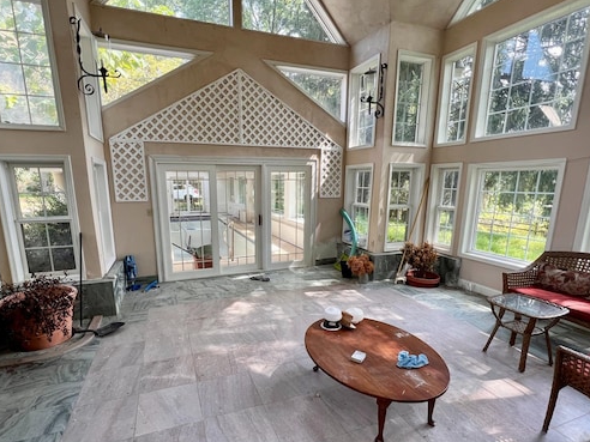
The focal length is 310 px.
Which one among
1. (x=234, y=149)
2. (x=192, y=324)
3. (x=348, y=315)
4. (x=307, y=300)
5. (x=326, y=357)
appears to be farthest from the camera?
(x=234, y=149)

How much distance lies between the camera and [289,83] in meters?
5.40

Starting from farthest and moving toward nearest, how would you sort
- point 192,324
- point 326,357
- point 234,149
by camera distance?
point 234,149 → point 192,324 → point 326,357

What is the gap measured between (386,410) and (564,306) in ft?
7.88

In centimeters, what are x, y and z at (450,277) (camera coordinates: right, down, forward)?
(243, 91, 504)

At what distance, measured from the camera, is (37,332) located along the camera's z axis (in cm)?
273

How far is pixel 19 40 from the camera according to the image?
3108mm

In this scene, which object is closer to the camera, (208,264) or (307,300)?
(307,300)

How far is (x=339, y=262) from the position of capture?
18.2 feet

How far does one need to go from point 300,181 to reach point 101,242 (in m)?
3.36

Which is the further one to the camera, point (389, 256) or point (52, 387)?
point (389, 256)

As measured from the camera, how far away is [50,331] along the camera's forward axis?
2.79 metres

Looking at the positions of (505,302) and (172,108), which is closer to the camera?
(505,302)

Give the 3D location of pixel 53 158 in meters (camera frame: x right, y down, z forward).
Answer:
(-2.63, -0.67, 3.26)

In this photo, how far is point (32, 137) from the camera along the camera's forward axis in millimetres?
3154

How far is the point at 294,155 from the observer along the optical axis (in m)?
5.56

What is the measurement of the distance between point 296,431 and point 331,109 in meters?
5.30

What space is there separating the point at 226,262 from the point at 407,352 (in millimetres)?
3700

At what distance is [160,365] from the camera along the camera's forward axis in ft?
8.63

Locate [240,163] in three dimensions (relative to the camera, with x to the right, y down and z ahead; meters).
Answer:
(-0.92, -0.93, 5.15)

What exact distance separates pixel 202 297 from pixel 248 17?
14.5ft

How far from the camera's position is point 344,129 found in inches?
234

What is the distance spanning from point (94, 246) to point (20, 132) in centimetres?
137
